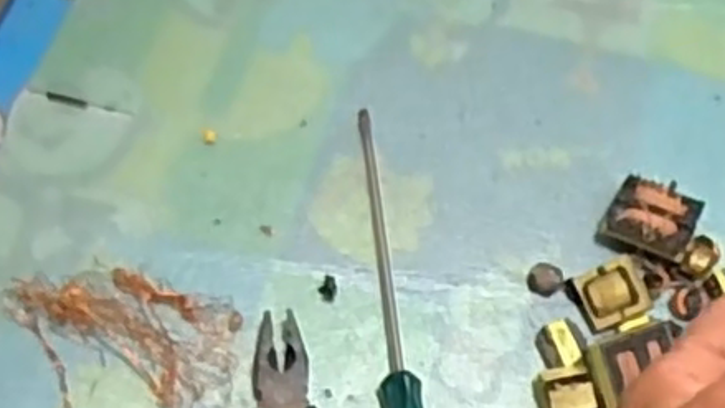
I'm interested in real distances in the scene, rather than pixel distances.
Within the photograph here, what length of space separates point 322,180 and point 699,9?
0.310m

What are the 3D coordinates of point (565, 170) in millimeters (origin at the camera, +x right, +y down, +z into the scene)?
(133, -21, 643)

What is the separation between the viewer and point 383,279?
598 mm

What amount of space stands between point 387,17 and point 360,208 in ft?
0.529

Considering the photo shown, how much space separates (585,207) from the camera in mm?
628

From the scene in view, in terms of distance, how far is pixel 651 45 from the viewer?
703mm

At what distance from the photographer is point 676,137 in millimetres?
659

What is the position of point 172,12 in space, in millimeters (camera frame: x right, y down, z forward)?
(-139, -139, 705)

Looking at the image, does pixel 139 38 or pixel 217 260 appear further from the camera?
pixel 139 38

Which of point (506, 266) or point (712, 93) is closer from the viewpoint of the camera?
point (506, 266)

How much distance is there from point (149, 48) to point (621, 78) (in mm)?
334

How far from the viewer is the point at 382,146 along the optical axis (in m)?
0.650

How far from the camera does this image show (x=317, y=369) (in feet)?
1.864

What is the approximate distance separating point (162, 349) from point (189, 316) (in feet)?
0.084

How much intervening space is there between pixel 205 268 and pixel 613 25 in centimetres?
34.5

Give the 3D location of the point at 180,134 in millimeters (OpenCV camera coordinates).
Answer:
(-124, -47, 651)

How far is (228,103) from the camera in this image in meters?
0.665

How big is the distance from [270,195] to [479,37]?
7.72 inches

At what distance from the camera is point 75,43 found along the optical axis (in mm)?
688

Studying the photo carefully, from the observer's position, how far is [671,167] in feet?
2.116
